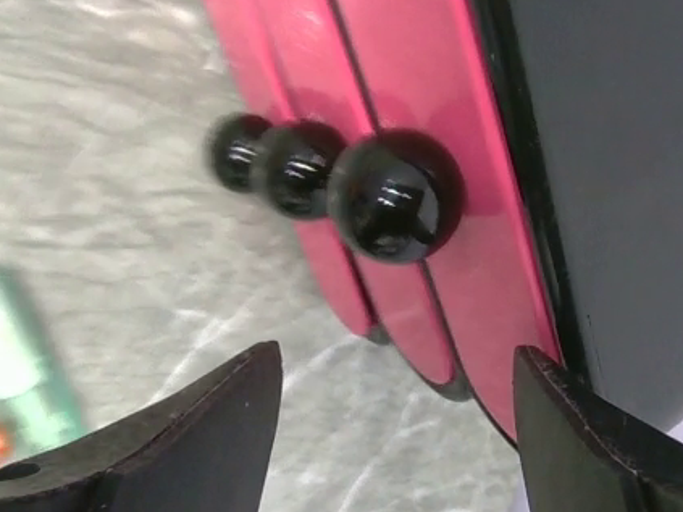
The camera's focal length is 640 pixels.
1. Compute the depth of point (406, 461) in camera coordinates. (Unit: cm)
35.8 centimeters
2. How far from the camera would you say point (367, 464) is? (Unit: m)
0.347 meters
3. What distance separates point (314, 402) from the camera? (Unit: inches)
12.8 inches
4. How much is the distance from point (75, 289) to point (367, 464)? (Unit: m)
0.176 meters
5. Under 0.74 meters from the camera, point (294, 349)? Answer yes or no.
yes
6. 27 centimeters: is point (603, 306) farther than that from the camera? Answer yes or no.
no
